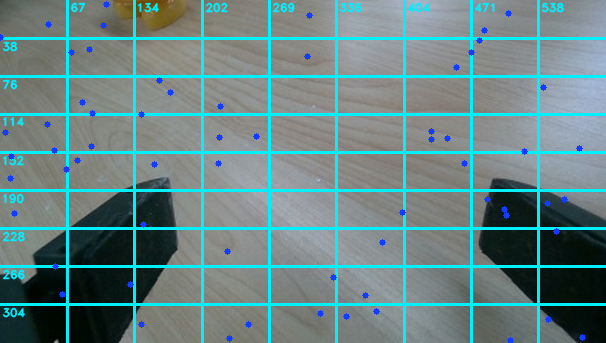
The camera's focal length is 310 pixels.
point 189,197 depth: 15.3 cm
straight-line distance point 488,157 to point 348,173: 6.3 cm
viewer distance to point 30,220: 16.1 cm
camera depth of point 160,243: 8.1 cm
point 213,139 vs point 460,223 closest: point 460,223
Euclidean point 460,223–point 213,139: 13.2 cm
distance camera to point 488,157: 13.8 cm
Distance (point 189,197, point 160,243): 7.4 cm
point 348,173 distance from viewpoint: 14.6 cm
